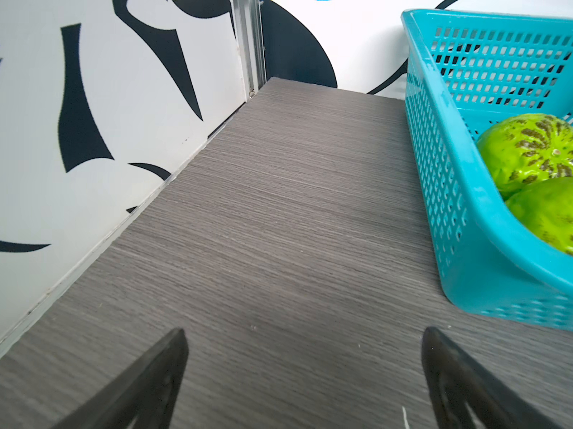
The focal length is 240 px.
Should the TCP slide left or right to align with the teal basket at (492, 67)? right
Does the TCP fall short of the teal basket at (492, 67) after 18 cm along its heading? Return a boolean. True
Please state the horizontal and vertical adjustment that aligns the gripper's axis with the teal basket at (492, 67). Right 24.7 cm, up 9.8 cm
